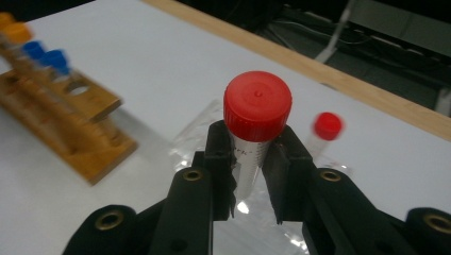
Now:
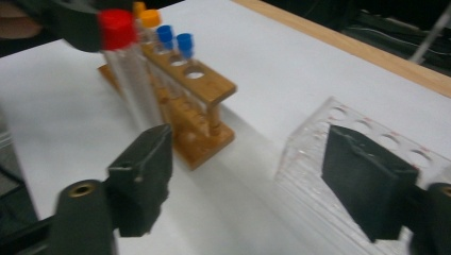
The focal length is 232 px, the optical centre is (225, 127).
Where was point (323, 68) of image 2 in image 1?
[229, 68]
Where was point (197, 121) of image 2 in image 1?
[97, 134]
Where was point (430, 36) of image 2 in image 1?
[338, 28]
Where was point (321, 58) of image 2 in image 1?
[227, 59]
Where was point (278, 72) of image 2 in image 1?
[185, 75]
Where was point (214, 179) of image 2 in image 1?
[116, 190]
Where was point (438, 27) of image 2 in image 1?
[343, 20]
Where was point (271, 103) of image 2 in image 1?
[177, 107]
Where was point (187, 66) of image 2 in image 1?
[68, 82]
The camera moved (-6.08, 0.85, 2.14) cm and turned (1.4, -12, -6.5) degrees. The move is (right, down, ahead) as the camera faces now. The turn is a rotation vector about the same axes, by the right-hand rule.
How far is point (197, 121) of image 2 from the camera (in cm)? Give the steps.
Same point in image 1: (97, 134)
Lens distortion: small
Without the rotation = (97, 134) rotated by (-1.4, 12, 6.5) degrees = (154, 128)
Parallax in x = 154 - 197 = -43 px
Pixels from centre = 154 - 225 = -71 px
Depth = (focal length * move right - pixels from centre * move ahead) / parallax = (232 * (-6.08) - (-71) * 2.14) / (-43) = (-1410.56 - (-151.94)) / (-43) = -1258.62 / (-43) = 29.3 cm
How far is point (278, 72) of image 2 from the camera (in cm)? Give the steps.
Same point in image 1: (185, 75)
Lens distortion: small
Without the rotation = (185, 75) rotated by (-1.4, 12, 6.5) degrees = (240, 80)
Parallax in x = 240 - 278 = -38 px
Pixels from centre = 240 - 225 = 15 px
Depth = (focal length * move right - pixels from centre * move ahead) / parallax = (232 * (-6.08) - 15 * 2.14) / (-38) = (-1410.56 - 32.1) / (-38) = -1442.66 / (-38) = 38.0 cm
